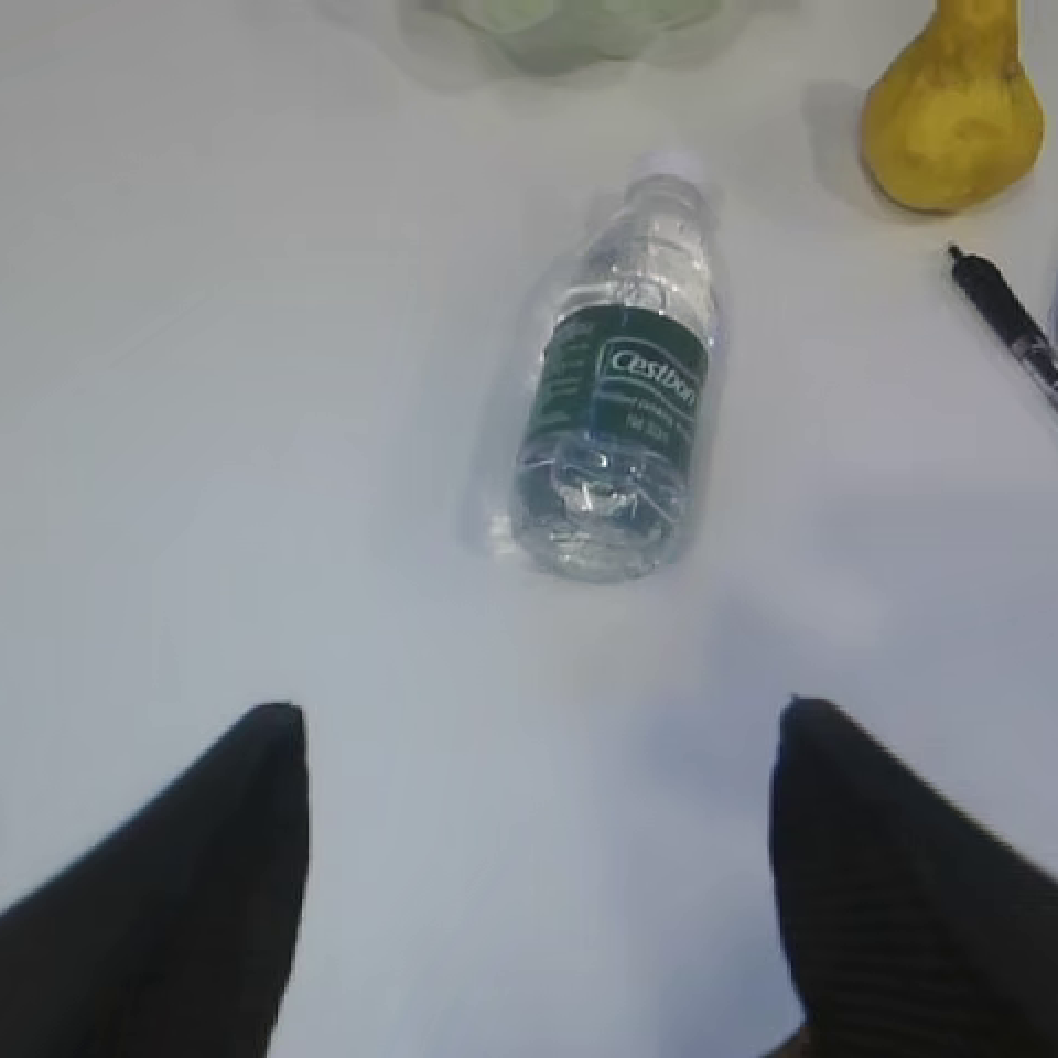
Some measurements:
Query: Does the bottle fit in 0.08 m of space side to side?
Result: yes
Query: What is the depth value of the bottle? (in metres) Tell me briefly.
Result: The bottle lies at roughly 0.364 m from the camera.
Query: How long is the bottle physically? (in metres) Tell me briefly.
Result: The estimate for the length of the bottle is 0.166 m.
